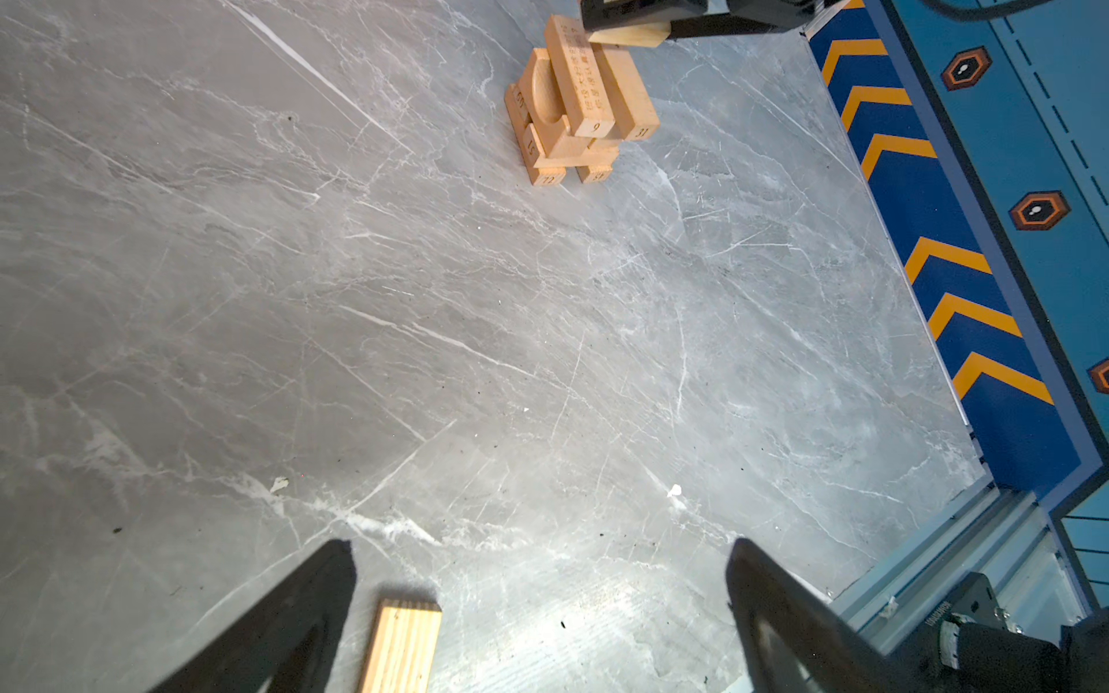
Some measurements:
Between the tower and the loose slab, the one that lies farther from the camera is the tower.
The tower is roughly 9.7 centimeters across.
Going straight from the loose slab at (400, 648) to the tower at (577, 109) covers 29.2 centimeters.
